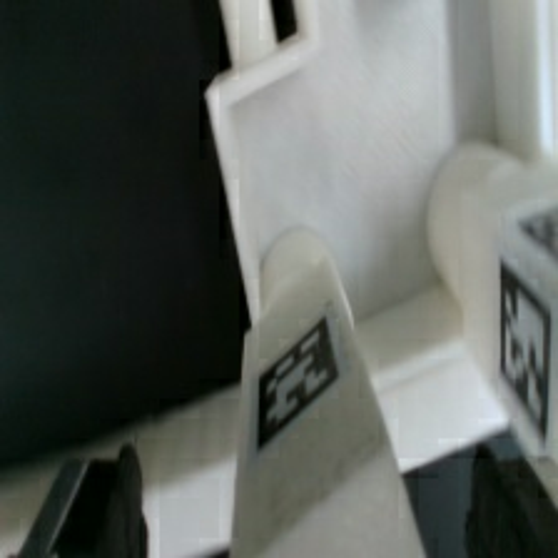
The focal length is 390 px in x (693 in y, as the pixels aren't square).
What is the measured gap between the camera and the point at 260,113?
141 mm

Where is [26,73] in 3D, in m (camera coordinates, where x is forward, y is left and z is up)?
(0.135, 0.088, 0.039)

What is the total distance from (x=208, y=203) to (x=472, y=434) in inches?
4.20

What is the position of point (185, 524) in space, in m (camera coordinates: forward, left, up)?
(0.140, 0.035, -0.050)

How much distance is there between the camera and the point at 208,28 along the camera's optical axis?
136 mm

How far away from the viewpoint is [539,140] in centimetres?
12.6

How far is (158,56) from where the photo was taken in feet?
0.45

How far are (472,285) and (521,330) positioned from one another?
0.080ft

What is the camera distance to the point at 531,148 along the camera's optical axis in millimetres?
128

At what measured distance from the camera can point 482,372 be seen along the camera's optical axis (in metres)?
0.12

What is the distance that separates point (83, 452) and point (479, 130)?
0.568ft

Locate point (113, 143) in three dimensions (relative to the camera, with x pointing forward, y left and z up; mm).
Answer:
(142, 61, 26)

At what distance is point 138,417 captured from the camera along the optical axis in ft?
0.54

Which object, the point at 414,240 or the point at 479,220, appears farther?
the point at 414,240

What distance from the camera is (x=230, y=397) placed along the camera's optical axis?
0.16 meters

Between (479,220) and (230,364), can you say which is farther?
(230,364)

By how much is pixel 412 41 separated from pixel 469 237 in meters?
0.04

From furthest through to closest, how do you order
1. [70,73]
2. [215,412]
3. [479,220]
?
1. [215,412]
2. [70,73]
3. [479,220]

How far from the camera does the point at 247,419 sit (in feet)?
0.31

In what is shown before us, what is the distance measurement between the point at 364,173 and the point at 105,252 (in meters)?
0.10

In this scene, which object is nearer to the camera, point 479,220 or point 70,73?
point 479,220

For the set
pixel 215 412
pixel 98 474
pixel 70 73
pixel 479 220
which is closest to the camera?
pixel 98 474

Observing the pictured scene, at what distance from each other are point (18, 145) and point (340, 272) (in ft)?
0.39
